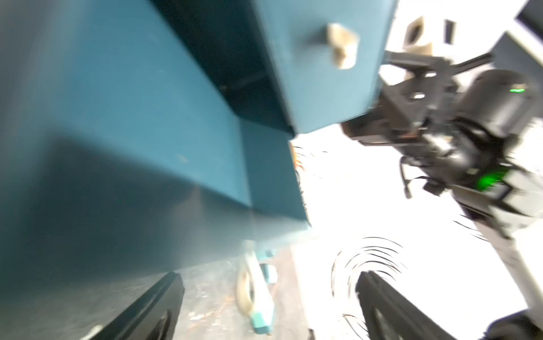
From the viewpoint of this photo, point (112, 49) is 8.4 centimeters away.
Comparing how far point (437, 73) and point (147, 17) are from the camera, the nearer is point (147, 17).
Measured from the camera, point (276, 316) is 39.1 centimeters away.
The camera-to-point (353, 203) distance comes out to 73.9 centimeters.
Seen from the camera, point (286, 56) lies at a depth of 12.1 centimeters.
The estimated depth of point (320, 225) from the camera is 75.0 centimeters.
